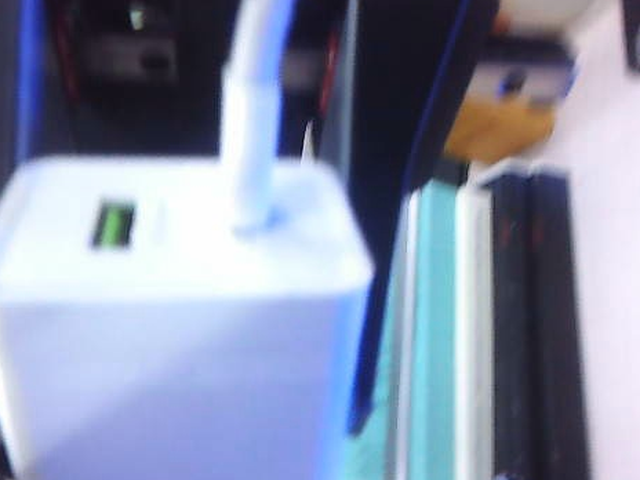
Estimate how far from the lens the spot at 378,393 is.
1) 25 centimeters
2) 89 centimeters
3) 47 centimeters
4) 14 centimeters
Answer: 3) 47 centimeters
Distance from camera: which is greater, the spot at 448,280 or the white charger at 171,355?
1) the white charger at 171,355
2) the spot at 448,280
Answer: 2) the spot at 448,280
Looking at this photo, what's the depth of the spot at 378,317?
1) 11 centimeters
2) 22 centimeters
3) 5 centimeters
Answer: 1) 11 centimeters
Determine whether the spot at 140,248 or the spot at 586,141 is closer to the camera.
1) the spot at 140,248
2) the spot at 586,141
Answer: 1) the spot at 140,248
Measure the straight-line distance from the spot at 633,86 to the white charger at 171,355.
1) 48 centimeters
2) 99 centimeters
Answer: 1) 48 centimeters
Is the spot at 386,475 less than 32 centimeters away from where the picture was taken?
1) Yes
2) No
Answer: 2) No
